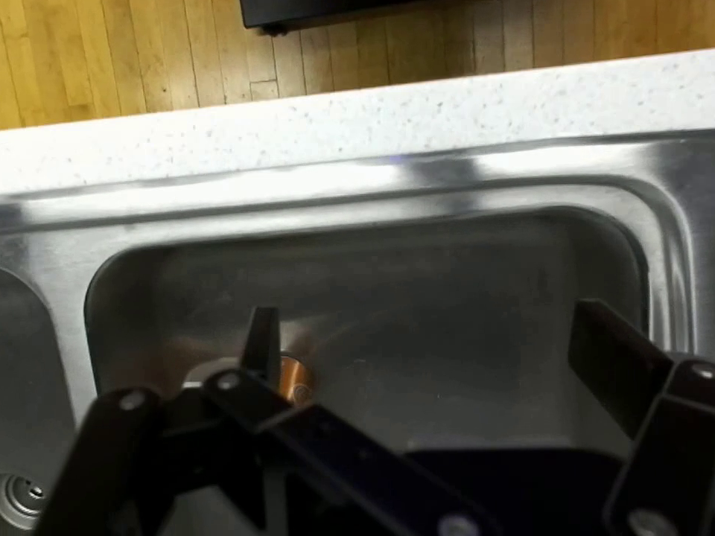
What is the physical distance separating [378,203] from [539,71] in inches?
4.53

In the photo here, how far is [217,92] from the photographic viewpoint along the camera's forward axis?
1.161 meters

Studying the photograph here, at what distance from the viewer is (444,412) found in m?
0.496

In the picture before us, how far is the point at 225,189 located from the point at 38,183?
4.66 inches

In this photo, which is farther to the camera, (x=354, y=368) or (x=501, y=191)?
(x=354, y=368)

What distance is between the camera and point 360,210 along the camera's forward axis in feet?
1.076

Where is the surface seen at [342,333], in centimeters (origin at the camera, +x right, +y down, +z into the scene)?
(-1.4, 5.8, 48.3)

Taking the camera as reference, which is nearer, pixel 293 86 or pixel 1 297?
pixel 1 297

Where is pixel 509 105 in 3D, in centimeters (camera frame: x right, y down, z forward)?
(8.6, -9.3, 31.8)

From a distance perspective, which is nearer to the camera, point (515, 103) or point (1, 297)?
point (515, 103)

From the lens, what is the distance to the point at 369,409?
0.498 m

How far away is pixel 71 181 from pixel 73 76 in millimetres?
1011

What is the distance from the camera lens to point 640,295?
34.3 cm

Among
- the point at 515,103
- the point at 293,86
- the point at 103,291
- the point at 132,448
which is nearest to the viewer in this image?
the point at 132,448

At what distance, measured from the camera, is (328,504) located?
84 millimetres

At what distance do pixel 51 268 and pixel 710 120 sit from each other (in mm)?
405

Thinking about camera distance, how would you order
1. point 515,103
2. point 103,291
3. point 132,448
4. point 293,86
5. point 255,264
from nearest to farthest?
1. point 132,448
2. point 515,103
3. point 103,291
4. point 255,264
5. point 293,86

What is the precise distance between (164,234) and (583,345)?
0.851 ft

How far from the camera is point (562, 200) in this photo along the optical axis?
12.91 inches

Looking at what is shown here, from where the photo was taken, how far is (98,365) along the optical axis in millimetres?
368

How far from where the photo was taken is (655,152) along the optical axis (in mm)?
317

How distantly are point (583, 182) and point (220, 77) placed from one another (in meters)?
0.999

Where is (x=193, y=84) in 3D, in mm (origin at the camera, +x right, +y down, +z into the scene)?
(-354, -396, 1157)
